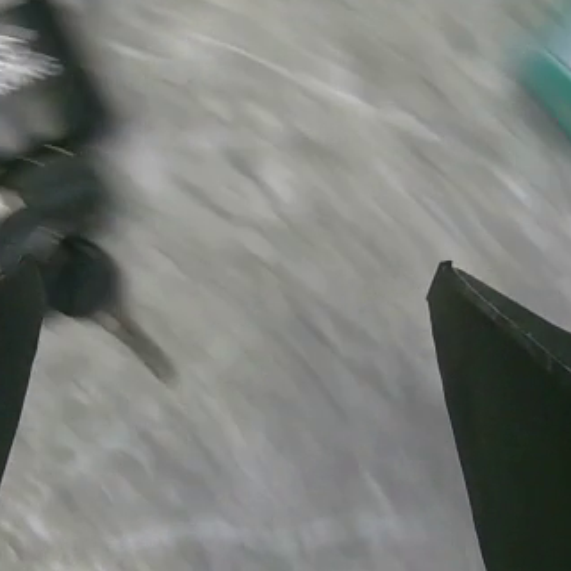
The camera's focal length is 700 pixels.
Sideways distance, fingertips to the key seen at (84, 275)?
57 millimeters left
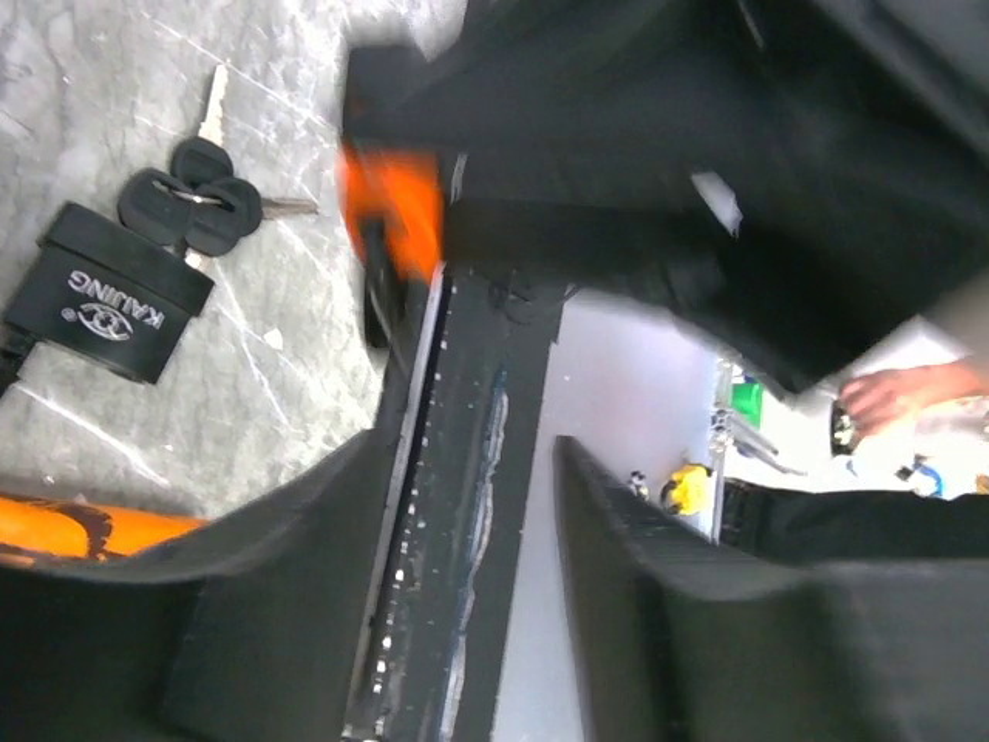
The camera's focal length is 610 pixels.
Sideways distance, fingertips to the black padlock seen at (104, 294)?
133 millimeters left
